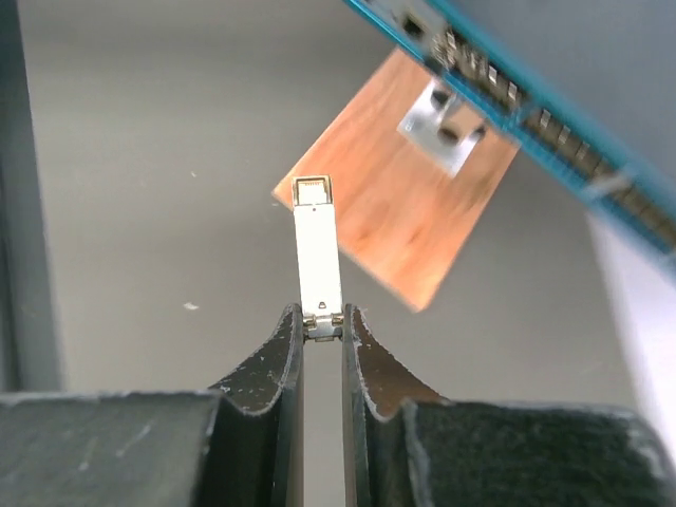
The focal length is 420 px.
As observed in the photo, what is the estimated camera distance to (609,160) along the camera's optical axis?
218 mm

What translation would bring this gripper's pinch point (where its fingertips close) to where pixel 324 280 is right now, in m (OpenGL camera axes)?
(-0.001, 0.013, 0.014)

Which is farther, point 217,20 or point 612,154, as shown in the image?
point 217,20

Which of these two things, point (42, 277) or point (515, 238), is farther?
point (515, 238)

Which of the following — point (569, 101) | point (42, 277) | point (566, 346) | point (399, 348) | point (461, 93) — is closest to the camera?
point (569, 101)

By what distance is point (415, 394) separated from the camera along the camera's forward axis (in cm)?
7.7

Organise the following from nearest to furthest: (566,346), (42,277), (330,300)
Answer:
(330,300)
(42,277)
(566,346)

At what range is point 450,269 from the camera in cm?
51.8

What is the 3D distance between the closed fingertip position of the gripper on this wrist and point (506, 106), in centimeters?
16.6

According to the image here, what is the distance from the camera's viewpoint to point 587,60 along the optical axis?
219 mm

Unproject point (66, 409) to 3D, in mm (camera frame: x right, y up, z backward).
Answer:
(-22, -12, -33)

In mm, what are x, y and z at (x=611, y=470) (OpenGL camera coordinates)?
(21, -16, -32)

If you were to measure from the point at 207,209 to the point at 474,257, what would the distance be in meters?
0.332

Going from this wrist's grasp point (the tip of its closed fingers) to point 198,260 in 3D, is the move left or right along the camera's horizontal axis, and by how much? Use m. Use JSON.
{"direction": "left", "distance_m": 0.142}

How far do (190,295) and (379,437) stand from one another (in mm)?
404

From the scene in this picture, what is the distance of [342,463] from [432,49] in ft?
1.307

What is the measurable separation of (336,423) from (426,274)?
0.199 m

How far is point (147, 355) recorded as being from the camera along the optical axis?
40.0 cm

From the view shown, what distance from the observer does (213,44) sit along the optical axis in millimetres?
480

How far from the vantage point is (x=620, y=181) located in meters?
0.230

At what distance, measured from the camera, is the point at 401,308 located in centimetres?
48.9

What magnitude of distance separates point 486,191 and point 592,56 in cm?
33.7

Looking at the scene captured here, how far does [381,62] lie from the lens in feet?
1.786

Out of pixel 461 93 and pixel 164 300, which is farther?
pixel 164 300

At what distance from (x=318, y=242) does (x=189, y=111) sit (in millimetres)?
392

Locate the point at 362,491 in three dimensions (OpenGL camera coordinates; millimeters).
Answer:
(4, -40, -70)

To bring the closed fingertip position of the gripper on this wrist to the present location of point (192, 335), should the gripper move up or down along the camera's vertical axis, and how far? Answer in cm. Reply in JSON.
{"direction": "down", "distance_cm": 5.9}
